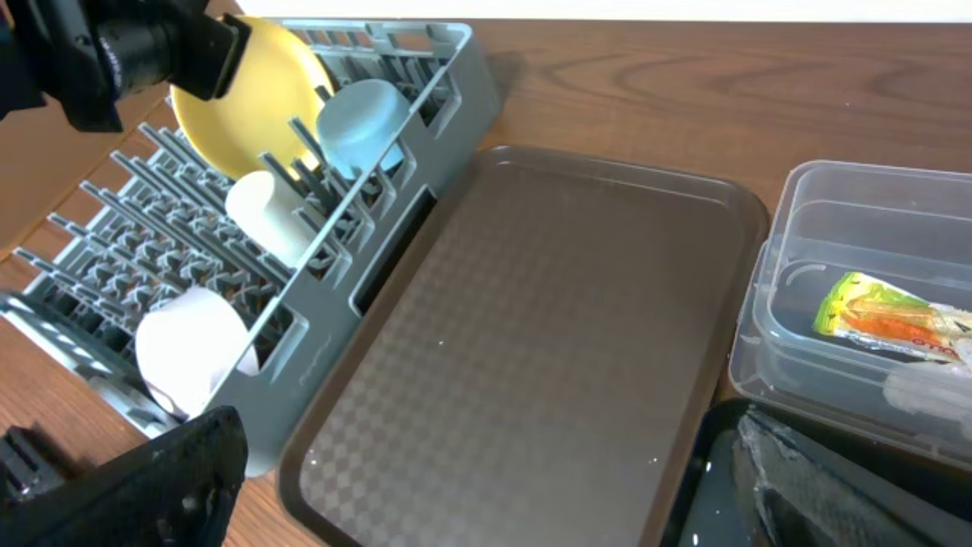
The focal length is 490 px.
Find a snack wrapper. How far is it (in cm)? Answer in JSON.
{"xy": [872, 313], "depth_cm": 32.5}
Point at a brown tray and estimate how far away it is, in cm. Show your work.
Position in the image: (497, 427)
Endpoints: (372, 305), (697, 425)
Apparent size = √((697 − 372)² + (425 − 305)²) = 346 px
Physical size ≈ 29.8 cm
Depth = focal length × physical size / apparent size = 490 × 29.8 / 346 = 42.2 cm
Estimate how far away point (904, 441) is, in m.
0.299
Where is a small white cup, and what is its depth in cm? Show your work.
Position in the image: (190, 335)
Endpoints: (146, 382), (240, 319)
Apparent size = √((240 − 146)² + (382 − 319)²) = 113 px
Physical size ≈ 9.6 cm
Depth = focal length × physical size / apparent size = 490 × 9.6 / 113 = 41.6 cm
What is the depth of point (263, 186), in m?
0.467
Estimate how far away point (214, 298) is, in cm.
42.0
